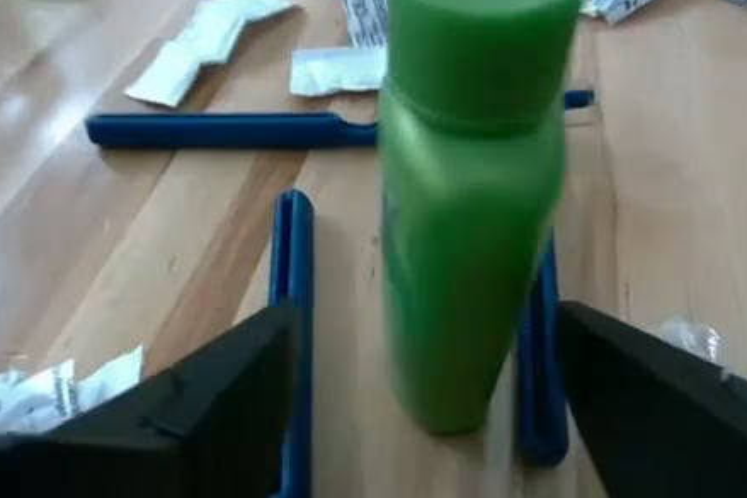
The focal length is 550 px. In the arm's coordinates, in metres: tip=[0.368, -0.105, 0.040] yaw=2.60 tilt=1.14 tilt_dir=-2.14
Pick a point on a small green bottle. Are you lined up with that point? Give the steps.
Small green bottle: pixel (468, 182)
Going straight down, the gripper lands at: (428, 333)
Offset right in the picture ~ -0.002 m
Offset up in the picture ~ -0.015 m, after correcting for the viewing angle (in raw pixels, the point is above the landing spot)
Picture right, in the arm's axes = (cos(yaw), sin(yaw)) = (cos(2.60), sin(2.60)) = (-0.857, 0.516)
Picture up, in the arm's axes = (-sin(yaw), cos(yaw)) = (-0.516, -0.857)
Move = offset right * picture right + offset up * picture up = -0.002 * (-0.857, 0.516) + (-0.015) * (-0.516, -0.857) = (0.009, 0.012) m
New position = tip + move = (0.368, -0.105) + (0.009, 0.012) = (0.377, -0.093) m
Length of the move = sqrt(0.009**2 + 0.012**2) = 0.015 m
Lined up (within 0.02 m)? 0.015 < 0.02, so yes
